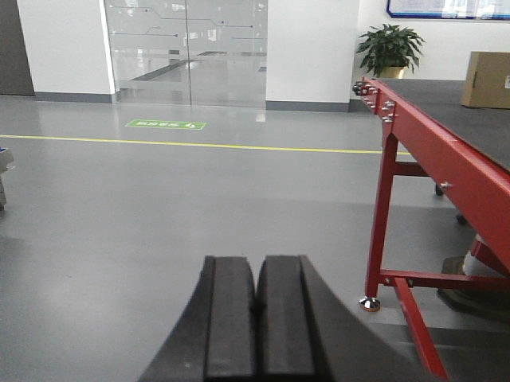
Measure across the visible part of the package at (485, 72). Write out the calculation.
Actual size ≈ 15.7 cm
Endpoints: (485, 52), (485, 107)
Size in the image = 107 - 52 = 55 px
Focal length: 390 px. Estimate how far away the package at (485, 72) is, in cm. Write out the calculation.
Depth = focal length · actual size / size in the image = 390 · 15.7 / 55 = 111.3 cm
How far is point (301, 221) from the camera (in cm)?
203.3
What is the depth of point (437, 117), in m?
1.023
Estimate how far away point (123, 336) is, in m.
1.307
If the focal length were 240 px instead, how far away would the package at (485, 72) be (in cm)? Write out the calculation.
Depth = focal length · actual size / size in the image = 240 · 15.7 / 55 = 68.5 cm
